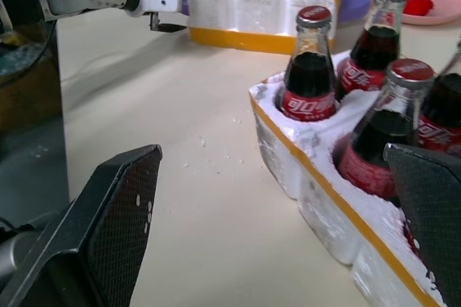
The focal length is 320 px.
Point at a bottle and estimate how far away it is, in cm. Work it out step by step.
Position in the image: (378, 46)
Opposite edges: (359, 37), (398, 54)
Span in pixels = sqrt((398 - 359)^2 + (54 - 37)^2) = 43 px
True span ≈ 4.3 cm
Depth = focal length * true span / span in pixels = 320 * 4.3 / 43 = 32.0 cm
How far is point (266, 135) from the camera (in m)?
0.327
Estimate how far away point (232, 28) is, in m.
0.541
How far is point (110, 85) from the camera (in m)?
0.525
